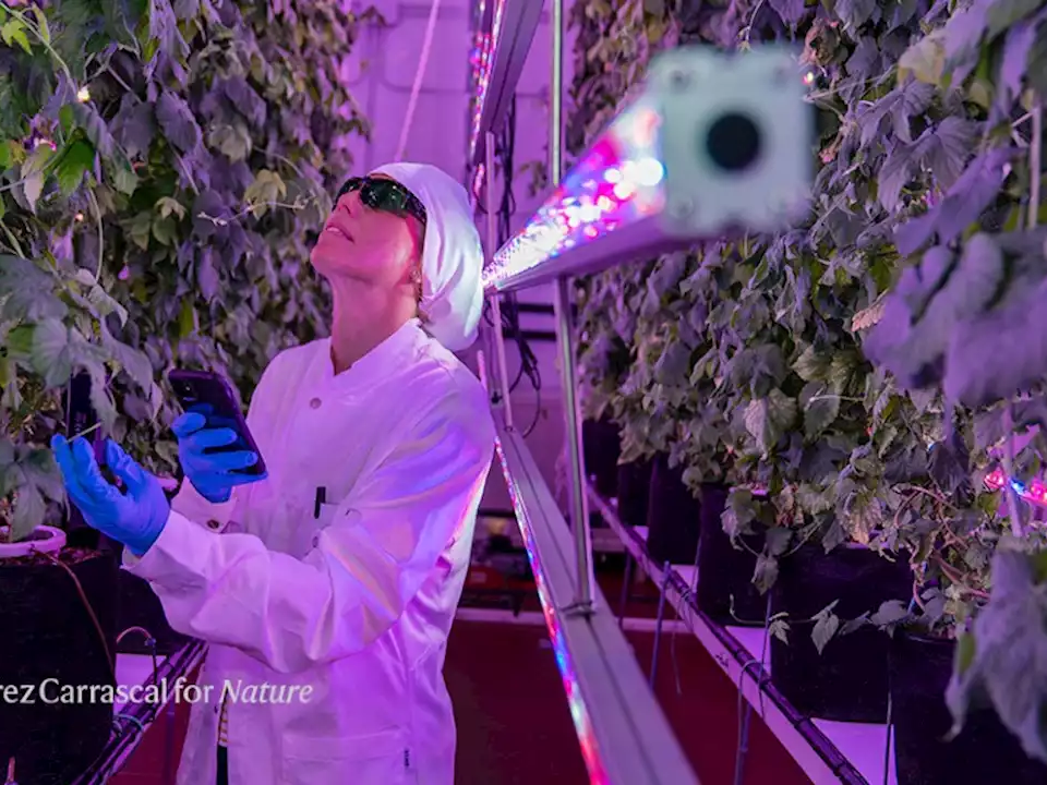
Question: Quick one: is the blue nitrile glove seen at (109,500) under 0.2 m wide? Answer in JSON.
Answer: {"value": true}

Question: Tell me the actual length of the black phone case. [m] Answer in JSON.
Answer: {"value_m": 0.16}

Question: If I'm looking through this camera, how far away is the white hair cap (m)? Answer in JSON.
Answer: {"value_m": 2.21}

